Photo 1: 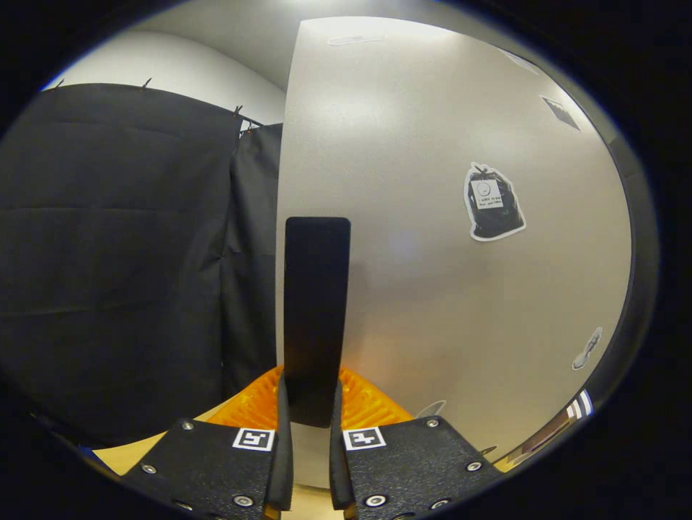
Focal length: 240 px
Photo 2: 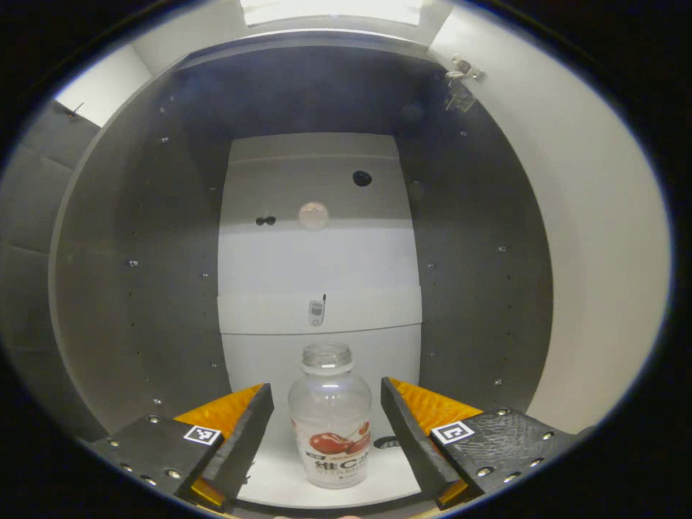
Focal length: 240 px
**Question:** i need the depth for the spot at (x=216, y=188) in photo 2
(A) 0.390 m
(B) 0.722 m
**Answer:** A

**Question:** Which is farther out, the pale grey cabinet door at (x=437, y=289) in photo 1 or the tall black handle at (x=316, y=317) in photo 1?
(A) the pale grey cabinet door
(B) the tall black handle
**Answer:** A

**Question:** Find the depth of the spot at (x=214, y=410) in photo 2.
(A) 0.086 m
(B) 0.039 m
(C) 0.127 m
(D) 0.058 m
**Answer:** A

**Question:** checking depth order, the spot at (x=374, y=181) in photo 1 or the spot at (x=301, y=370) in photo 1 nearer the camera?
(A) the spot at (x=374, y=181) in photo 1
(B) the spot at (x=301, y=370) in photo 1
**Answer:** B

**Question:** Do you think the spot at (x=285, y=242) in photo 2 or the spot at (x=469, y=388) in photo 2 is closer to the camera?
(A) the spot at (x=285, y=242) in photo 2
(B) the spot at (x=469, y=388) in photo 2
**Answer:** B

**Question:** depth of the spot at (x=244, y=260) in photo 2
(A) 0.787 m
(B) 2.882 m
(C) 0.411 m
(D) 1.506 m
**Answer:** C

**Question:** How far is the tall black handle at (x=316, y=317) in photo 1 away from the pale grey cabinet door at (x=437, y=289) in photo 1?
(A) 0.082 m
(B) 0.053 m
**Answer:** A

